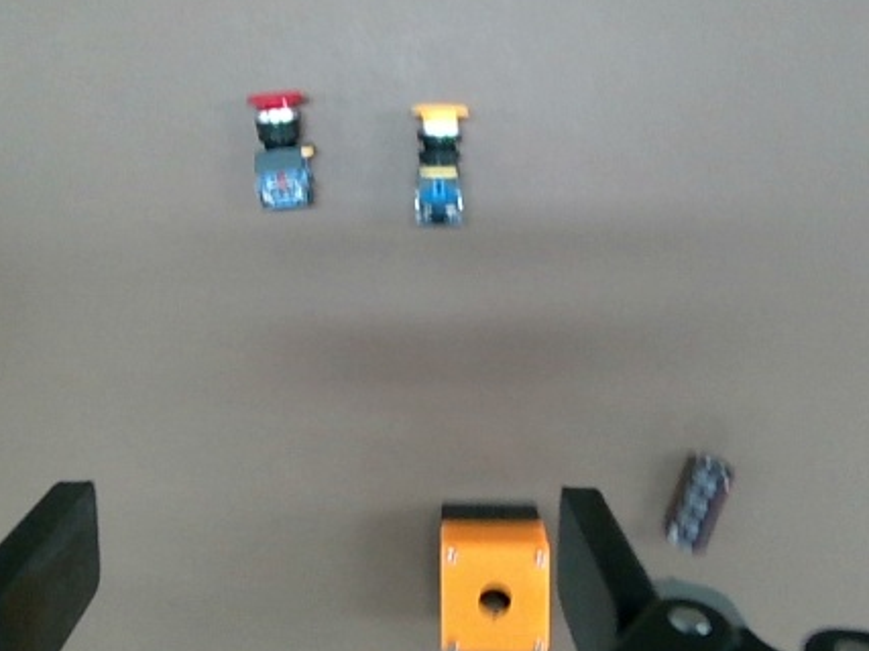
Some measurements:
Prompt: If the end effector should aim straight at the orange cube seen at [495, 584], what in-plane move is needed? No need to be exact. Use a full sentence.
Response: The lateral and vertical move bringing the gripper in line with the orange cube seen at [495, 584] is 3 inches to the right and 9 inches down.

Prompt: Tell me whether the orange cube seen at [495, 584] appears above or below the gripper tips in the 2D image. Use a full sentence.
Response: In the 2D image, the orange cube seen at [495, 584] is below the gripper tips.

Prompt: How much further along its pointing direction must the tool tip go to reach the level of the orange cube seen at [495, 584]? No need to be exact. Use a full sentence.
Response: Counting only the direction the gripper points, the orange cube seen at [495, 584] is ahead of the jaw tips by 13 inches.

